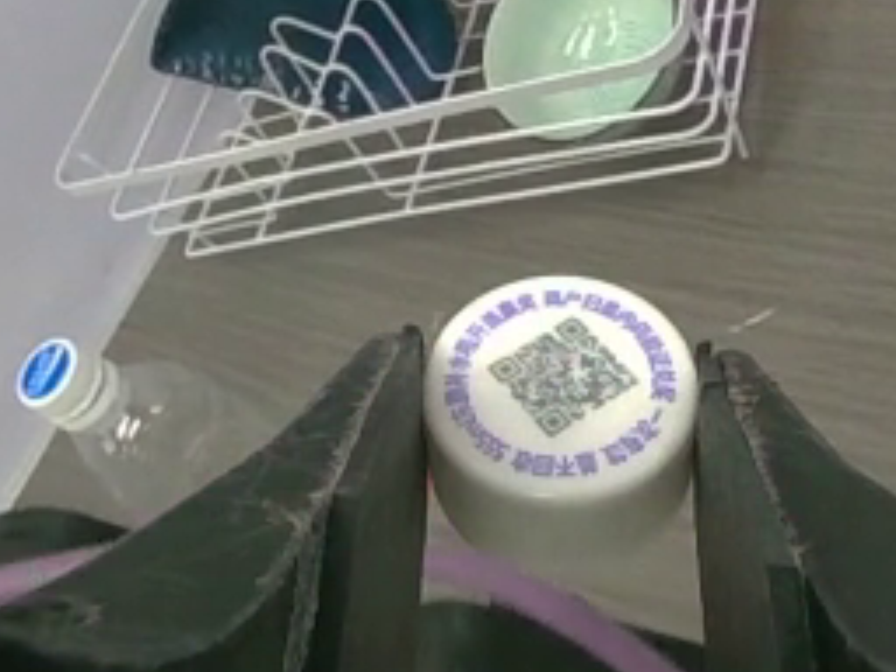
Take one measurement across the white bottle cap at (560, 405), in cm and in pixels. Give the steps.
True size ≈ 3.1 cm
Edge pixels: (560, 278), (560, 561)
Size in pixels = 561 - 278 = 283 px
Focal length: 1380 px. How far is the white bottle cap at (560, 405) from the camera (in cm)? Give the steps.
Distance from the camera = focal length · true size / size in pixels = 1380 · 3.1 / 283 = 15.1 cm
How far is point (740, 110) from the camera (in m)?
0.733
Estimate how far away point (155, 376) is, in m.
0.579
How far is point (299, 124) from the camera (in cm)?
88.0
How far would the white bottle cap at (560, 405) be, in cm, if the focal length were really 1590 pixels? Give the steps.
Distance from the camera = focal length · true size / size in pixels = 1590 · 3.1 / 283 = 17.4 cm
